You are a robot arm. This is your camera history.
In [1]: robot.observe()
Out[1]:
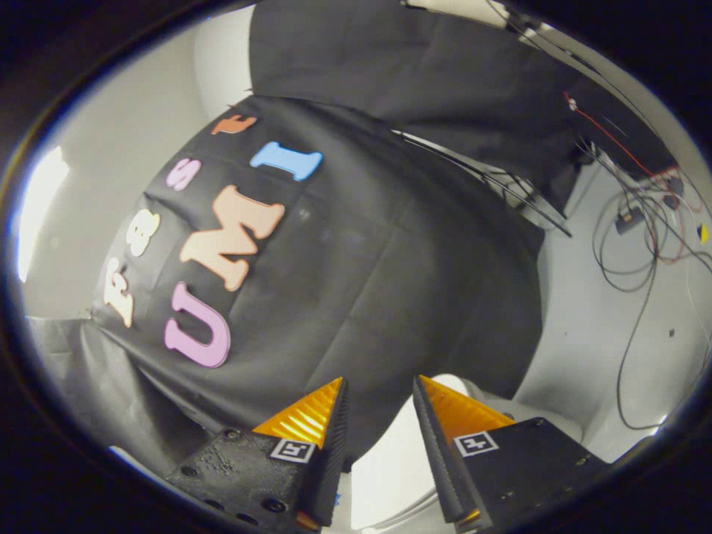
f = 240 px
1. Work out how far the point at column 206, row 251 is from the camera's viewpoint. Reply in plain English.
Looking through the camera, the point at column 206, row 251 is about 74.0 centimeters away.
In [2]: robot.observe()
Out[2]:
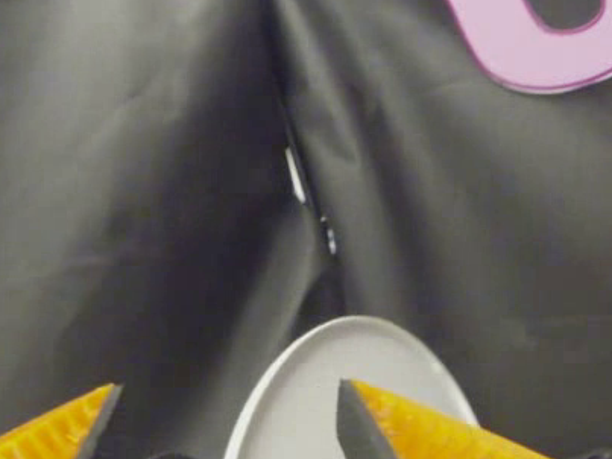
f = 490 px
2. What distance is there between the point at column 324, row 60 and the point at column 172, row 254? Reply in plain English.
Straight-line distance, the point at column 324, row 60 to the point at column 172, row 254: 39.2 centimeters.
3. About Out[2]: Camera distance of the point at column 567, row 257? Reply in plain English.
From the lens, the point at column 567, row 257 is about 51.9 centimeters away.
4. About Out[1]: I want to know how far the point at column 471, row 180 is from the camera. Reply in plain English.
Seen from the camera, the point at column 471, row 180 lies at a depth of 80.7 centimeters.
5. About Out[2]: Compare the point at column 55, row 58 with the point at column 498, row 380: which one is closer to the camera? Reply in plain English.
In the comparison between the point at column 55, row 58 and the point at column 498, row 380, the closer to the camera is the point at column 55, row 58.
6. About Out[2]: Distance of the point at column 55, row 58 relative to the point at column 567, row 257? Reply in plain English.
The real-world distance between the point at column 567, row 257 and the point at column 55, row 58 is approximately 66.9 centimeters.
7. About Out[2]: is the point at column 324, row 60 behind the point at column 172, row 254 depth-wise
Yes
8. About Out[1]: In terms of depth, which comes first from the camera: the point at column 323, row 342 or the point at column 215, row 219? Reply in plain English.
Out of the point at column 323, row 342 and the point at column 215, row 219, closest to the camera is the point at column 323, row 342.
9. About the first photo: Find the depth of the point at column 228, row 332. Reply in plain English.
From the look of it, the point at column 228, row 332 is 68.9 centimeters from the camera.
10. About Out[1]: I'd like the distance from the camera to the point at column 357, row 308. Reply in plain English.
The distance from the camera to the point at column 357, row 308 comes out to 66.5 centimeters.
